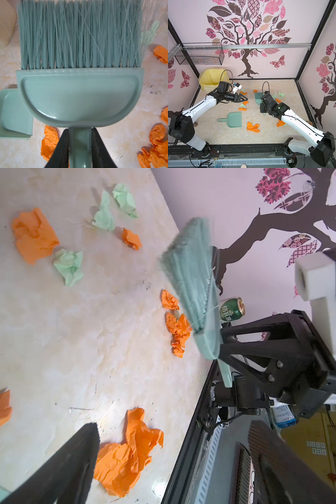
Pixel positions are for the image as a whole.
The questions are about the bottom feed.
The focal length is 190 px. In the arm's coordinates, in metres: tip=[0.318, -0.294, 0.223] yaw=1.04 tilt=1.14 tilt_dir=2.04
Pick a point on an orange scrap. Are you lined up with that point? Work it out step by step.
Orange scrap: pixel (127, 454)
Where the gripper would land if lowered straight down: (30, 424)
Gap right in the picture ~ 0.137 m
Gap up in the picture ~ -0.046 m
Picture right, in the arm's axes = (cos(yaw), sin(yaw)) = (cos(1.04), sin(1.04)) = (0.506, 0.862)
Picture up, in the arm's axes = (-sin(yaw), cos(yaw)) = (-0.862, 0.506)
Move = gap right * picture right + gap up * picture up = 0.137 * (0.506, 0.862) + (-0.046) * (-0.862, 0.506) = (0.109, 0.095) m
Target = tip + move = (0.318, -0.294) + (0.109, 0.095) = (0.427, -0.199) m
Length of the move = sqrt(0.109**2 + 0.095**2) = 0.145 m
Lined up (within 0.02 m)? 0.145 >= 0.02, so no
